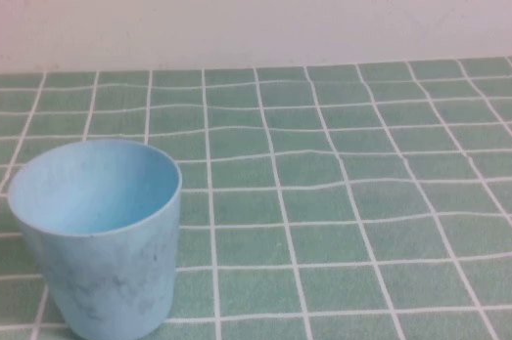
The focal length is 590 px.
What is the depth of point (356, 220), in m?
0.409
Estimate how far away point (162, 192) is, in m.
0.309
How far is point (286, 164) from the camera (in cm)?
46.1
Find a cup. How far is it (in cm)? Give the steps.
Pixel: (102, 239)
Edges: (25, 241), (177, 241)
Apparent size = 177 - 25 = 152 px
Actual size ≈ 7.2 cm
Distance = focal length × actual size / apparent size = 590 × 7.2 / 152 = 27.9 cm
